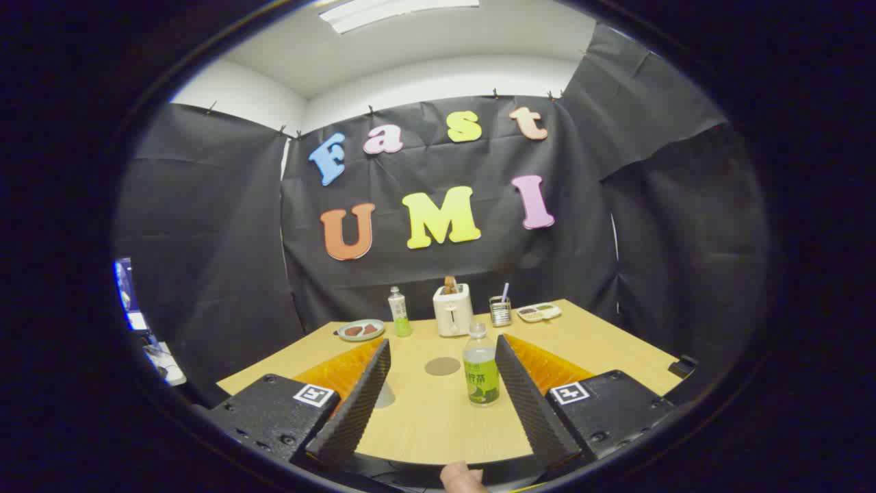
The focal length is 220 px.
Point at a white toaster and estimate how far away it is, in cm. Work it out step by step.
Position in the image: (453, 309)
Edge pixels: (434, 313), (471, 307)
Size in the image = √((471 - 434)² + (313 - 307)²) = 37 px
Real size ≈ 12.4 cm
Distance from the camera = focal length × real size / size in the image = 220 × 12.4 / 37 = 73.7 cm
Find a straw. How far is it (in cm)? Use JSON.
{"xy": [505, 292], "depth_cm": 80.7}
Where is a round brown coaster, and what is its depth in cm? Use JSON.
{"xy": [442, 365], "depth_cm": 49.4}
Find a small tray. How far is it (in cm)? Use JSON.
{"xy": [538, 312], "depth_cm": 73.6}
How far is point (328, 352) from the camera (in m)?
0.582
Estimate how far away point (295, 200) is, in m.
1.048
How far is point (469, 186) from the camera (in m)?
1.030
